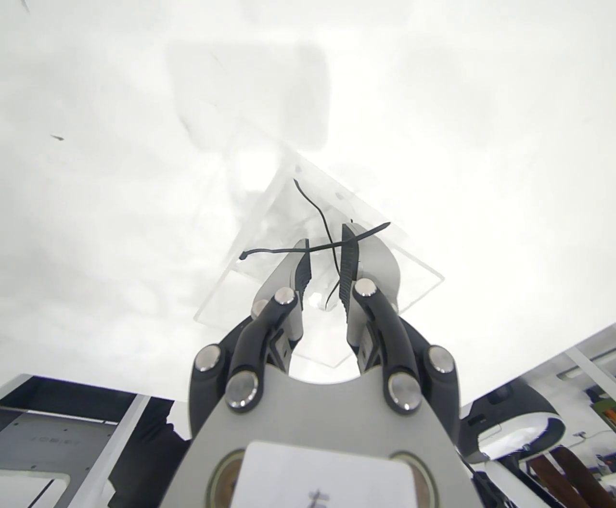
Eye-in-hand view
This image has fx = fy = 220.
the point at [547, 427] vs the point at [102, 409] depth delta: 97.6 centimeters
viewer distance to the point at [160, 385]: 21.3 centimeters
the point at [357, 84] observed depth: 9.7 centimeters
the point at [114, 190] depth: 11.3 centimeters
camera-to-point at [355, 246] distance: 10.8 centimeters
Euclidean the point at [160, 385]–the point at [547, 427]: 239.4 centimeters
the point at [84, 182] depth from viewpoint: 11.0 centimeters
